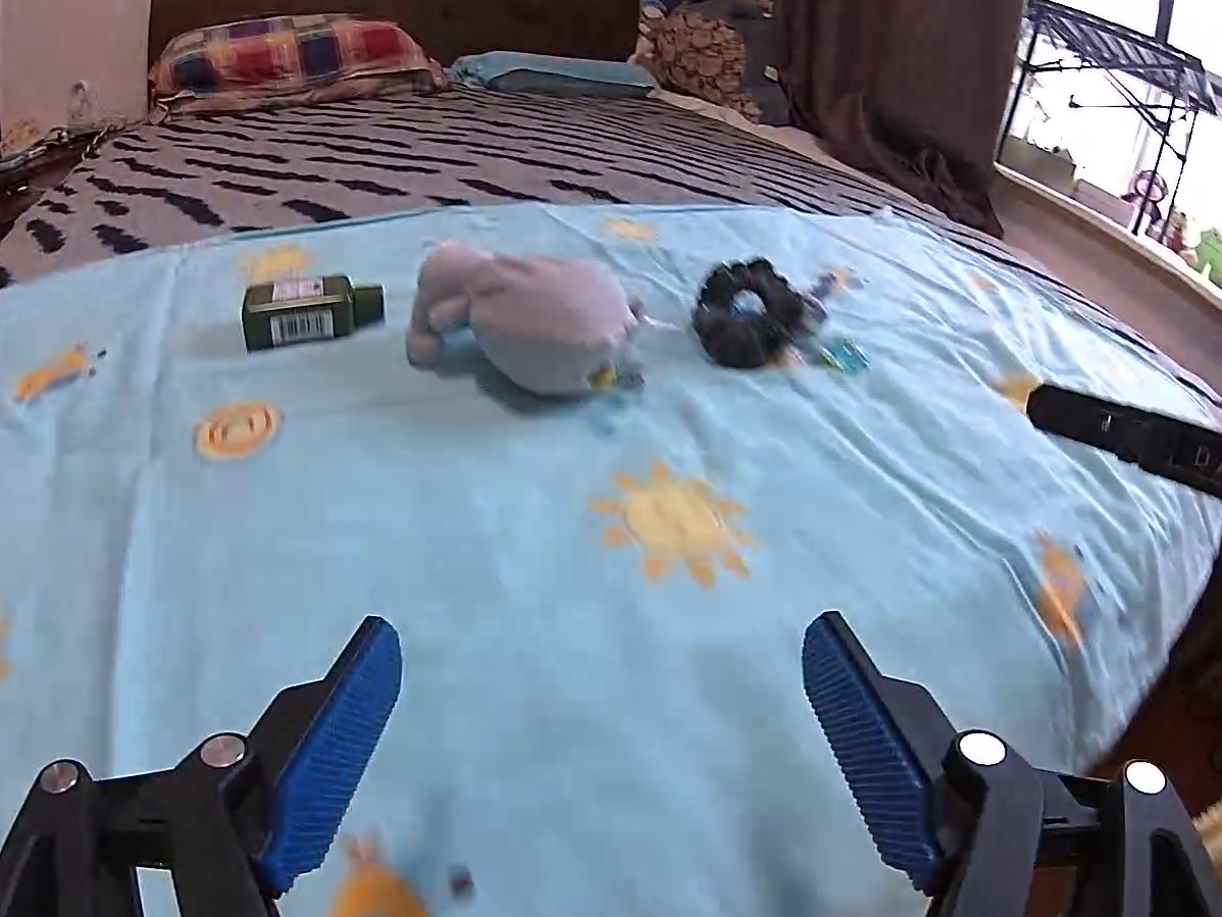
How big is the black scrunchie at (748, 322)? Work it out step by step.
True span ≈ 5.9 cm
Edge pixels: (713, 269), (781, 351)
Apparent span = √((781 − 713)² + (351 − 269)²) = 107 px
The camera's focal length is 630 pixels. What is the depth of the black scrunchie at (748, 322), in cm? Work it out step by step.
Depth = focal length × true span / apparent span = 630 × 5.9 / 107 = 34.7 cm
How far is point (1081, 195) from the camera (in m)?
1.161
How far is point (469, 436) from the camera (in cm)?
26.5
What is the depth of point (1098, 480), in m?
0.285
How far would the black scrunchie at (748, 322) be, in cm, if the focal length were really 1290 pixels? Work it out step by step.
Depth = focal length × true span / apparent span = 1290 × 5.9 / 107 = 71.1 cm
